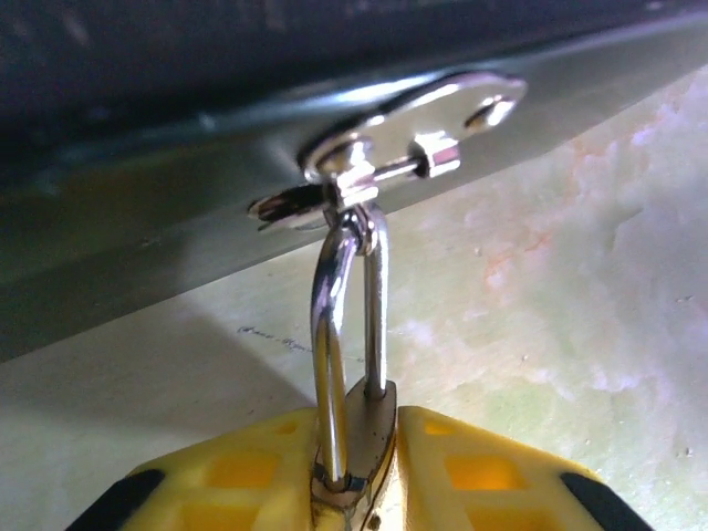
Which is at less depth: the point at (378, 122) or the point at (444, 236)?
=> point at (378, 122)
ok so the point at (45, 499) and the point at (706, 231), which one is further away from the camera in this shot
=> point at (706, 231)
does the point at (191, 328) sit further than 21 cm away from the lens
=> no
Depth estimate for the point at (514, 290), please. Use cm. Digits only.
=> 13.7
Compute the depth of the point at (501, 332) in camera coordinates. Use cm. Digits only.
=> 13.2
